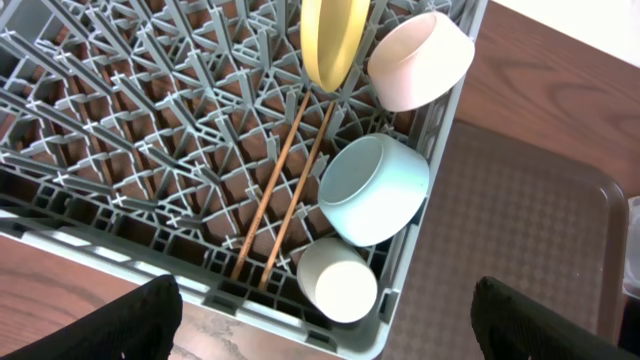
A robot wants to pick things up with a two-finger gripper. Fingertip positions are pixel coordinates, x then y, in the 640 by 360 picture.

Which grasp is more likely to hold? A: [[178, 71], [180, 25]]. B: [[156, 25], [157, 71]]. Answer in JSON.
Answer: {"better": "B", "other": "misses"}

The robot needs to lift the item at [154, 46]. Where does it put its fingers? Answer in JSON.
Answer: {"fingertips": [[141, 55], [172, 46]]}

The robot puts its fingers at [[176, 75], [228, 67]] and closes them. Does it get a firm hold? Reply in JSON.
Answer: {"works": true}

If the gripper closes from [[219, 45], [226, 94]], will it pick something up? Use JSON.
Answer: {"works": false, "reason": "misses"}

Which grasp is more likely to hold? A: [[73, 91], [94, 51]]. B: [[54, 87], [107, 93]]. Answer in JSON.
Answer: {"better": "A", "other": "slips"}

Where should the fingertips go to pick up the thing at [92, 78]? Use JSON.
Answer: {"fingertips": [[77, 88], [88, 54]]}

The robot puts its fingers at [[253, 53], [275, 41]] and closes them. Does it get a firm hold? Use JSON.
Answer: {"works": true}

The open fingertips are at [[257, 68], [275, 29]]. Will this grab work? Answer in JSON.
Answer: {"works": true}

